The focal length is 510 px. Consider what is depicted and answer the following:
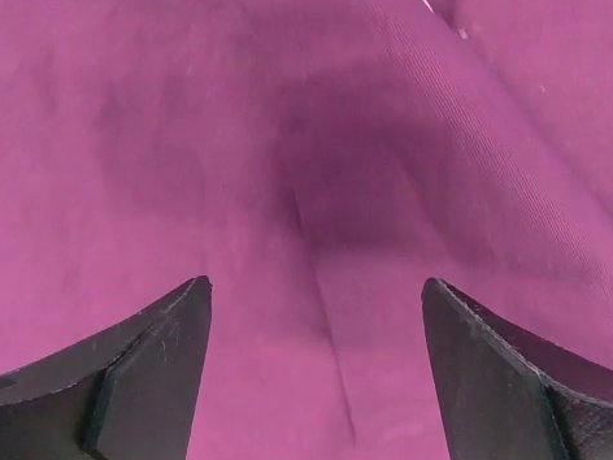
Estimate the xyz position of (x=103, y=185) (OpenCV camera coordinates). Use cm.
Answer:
(-7.0, -1.6, 17.8)

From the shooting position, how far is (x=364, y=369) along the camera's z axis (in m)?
0.22

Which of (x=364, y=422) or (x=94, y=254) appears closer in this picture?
(x=94, y=254)

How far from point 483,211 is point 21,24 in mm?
161

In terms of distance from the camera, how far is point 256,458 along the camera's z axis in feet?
0.80

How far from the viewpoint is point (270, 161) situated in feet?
0.57

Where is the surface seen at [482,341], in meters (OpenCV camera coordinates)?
(0.033, 0.021, 0.096)

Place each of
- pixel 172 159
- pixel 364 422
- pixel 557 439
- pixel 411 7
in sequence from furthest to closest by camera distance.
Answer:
pixel 364 422 > pixel 172 159 > pixel 411 7 > pixel 557 439

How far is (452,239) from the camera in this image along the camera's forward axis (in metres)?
0.19

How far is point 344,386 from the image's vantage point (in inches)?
8.75

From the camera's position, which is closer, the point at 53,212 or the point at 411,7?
the point at 411,7

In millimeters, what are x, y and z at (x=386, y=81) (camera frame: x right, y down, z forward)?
(25, -46, 159)

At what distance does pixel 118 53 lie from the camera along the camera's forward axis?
159 mm

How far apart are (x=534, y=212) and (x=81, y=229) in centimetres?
16.4

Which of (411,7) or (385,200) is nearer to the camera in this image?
(411,7)

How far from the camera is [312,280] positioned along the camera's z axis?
0.646 ft

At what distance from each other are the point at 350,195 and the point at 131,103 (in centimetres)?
7.9

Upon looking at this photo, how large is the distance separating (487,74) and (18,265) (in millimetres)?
180

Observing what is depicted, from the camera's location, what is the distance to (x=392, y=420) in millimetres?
232

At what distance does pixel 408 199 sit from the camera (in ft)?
0.59

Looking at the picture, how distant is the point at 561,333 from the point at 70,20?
8.31 inches

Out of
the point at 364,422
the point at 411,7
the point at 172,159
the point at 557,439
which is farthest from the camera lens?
the point at 364,422

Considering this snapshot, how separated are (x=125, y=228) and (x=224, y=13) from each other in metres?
0.08
